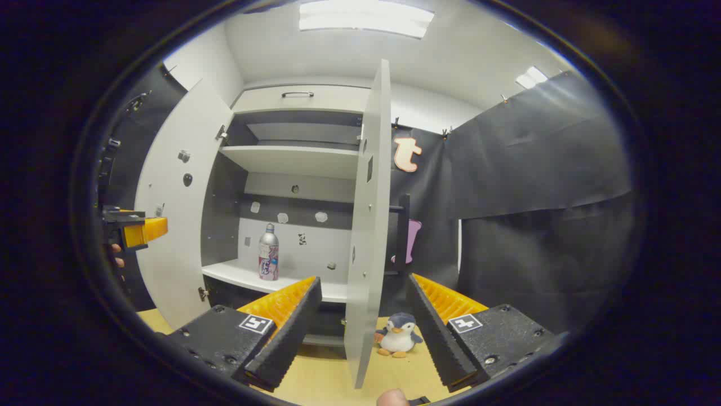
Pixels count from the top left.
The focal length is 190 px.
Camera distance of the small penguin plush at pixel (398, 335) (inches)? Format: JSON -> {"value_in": 18.7}
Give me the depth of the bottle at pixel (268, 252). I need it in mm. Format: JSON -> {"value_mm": 461}
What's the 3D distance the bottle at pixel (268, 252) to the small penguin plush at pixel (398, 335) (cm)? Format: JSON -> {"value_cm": 55.1}
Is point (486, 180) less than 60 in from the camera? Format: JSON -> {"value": true}
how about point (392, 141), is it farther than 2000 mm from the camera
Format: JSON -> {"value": false}
